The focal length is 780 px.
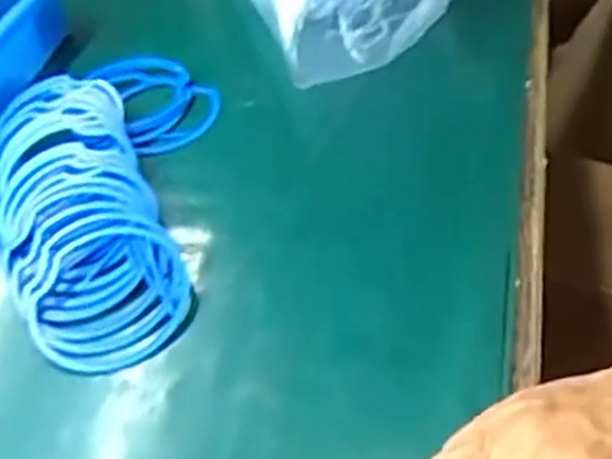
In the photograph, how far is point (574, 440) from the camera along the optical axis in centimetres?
27.9

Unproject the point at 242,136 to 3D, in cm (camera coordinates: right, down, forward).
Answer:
(-4.5, -6.6, 55.2)

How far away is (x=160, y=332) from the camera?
43.6 centimetres

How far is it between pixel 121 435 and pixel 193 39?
3.078 feet

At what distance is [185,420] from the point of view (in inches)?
15.74

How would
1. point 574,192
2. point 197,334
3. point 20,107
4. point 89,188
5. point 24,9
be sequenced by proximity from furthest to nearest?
point 574,192
point 24,9
point 20,107
point 89,188
point 197,334

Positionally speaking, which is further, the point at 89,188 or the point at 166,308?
the point at 89,188

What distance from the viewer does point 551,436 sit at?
283mm

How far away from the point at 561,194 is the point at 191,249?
0.581 meters

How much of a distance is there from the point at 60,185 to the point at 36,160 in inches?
1.56

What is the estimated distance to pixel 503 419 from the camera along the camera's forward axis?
1.000 ft

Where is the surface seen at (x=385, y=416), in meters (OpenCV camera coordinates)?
(0.039, 0.090, 0.380)

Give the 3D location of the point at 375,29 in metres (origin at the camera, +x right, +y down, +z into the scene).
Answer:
(0.055, -0.157, 0.612)

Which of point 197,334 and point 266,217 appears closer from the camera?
point 197,334

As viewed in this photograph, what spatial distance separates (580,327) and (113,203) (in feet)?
2.165

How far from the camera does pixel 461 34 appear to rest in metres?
0.632

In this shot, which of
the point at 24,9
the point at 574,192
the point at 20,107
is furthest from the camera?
the point at 574,192

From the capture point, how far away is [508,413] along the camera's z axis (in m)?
0.306

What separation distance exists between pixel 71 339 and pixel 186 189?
0.422ft

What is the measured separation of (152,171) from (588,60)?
34.64 inches

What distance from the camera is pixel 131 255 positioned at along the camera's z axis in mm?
472

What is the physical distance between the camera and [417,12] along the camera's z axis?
60.1cm
